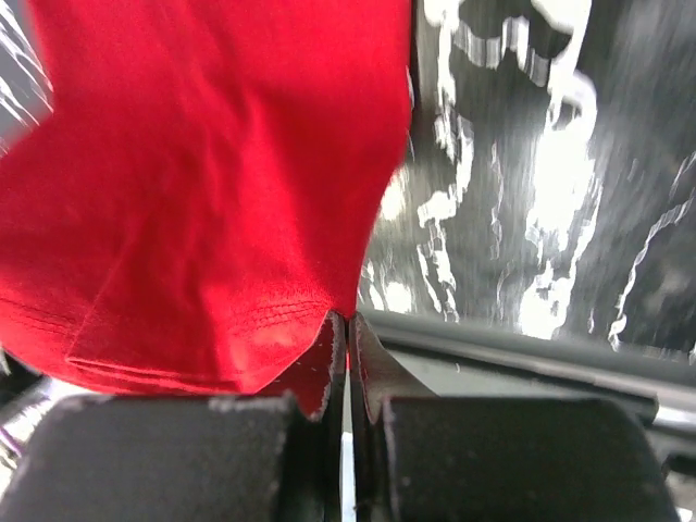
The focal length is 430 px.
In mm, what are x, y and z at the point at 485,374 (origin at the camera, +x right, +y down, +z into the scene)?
(90, 74, 288)

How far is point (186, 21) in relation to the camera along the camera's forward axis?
22.3 centimetres

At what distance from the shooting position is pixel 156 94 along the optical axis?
0.248 m

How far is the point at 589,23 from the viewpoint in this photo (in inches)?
6.42

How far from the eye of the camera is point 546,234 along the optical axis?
0.714 ft

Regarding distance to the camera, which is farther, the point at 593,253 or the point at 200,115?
the point at 200,115

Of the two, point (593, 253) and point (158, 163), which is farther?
point (158, 163)

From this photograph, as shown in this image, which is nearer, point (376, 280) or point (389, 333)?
point (376, 280)

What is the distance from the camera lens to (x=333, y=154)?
0.226 meters

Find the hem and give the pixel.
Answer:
(174, 381)

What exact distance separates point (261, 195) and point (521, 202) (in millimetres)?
138

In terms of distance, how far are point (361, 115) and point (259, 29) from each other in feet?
0.218

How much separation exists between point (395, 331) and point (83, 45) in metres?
0.264

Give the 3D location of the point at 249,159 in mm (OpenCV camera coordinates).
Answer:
(-57, -59, 238)

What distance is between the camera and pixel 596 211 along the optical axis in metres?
0.202

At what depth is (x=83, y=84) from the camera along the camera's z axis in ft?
0.854

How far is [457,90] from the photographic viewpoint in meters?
0.196

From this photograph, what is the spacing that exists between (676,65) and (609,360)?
15.8 cm
